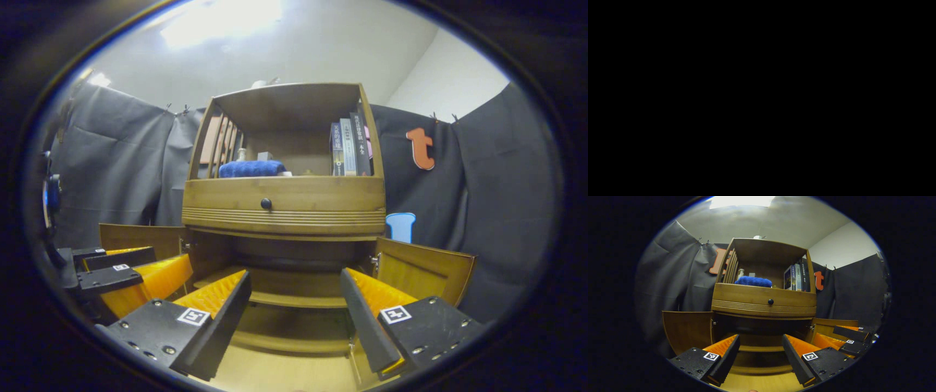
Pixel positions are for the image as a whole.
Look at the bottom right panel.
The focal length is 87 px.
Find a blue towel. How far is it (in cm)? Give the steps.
Pixel: (753, 281)
Opposite edges: (737, 279), (772, 283)
Size in the image = √((772 − 737)² + (283 − 279)²) = 35 px
Real size ≈ 16.9 cm
Distance = focal length × real size ÷ size in the image = 87 × 16.9 ÷ 35 = 42.0 cm
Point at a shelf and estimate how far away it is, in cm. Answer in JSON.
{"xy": [760, 348], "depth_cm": 37.7}
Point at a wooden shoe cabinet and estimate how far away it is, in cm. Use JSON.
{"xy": [763, 301], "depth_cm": 37.1}
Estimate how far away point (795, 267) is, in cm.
54.8
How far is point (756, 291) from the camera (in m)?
0.373
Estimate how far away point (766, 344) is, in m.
0.433
